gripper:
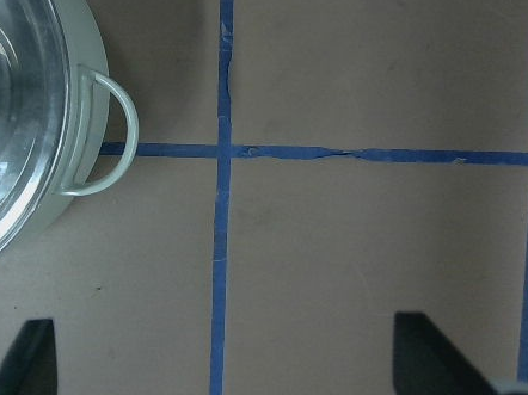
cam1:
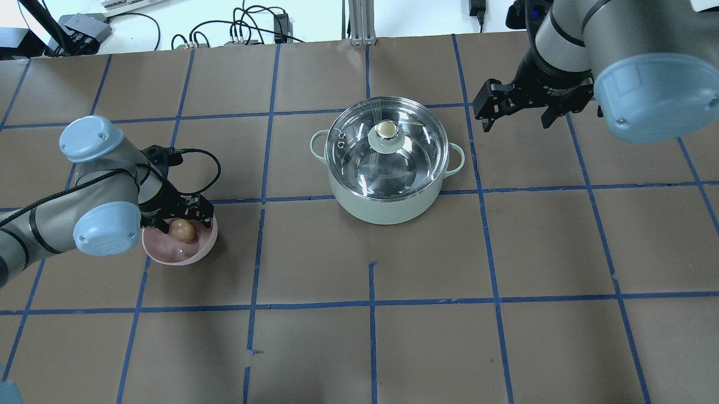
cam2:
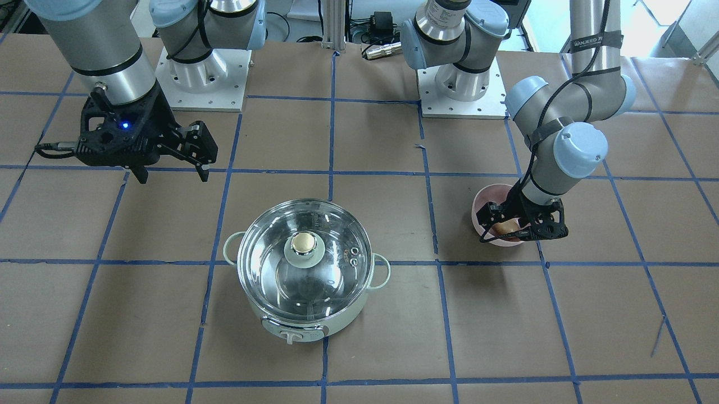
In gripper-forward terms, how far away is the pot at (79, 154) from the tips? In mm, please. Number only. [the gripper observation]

170

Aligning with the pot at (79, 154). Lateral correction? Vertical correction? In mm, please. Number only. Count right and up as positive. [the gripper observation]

(-72, 27)

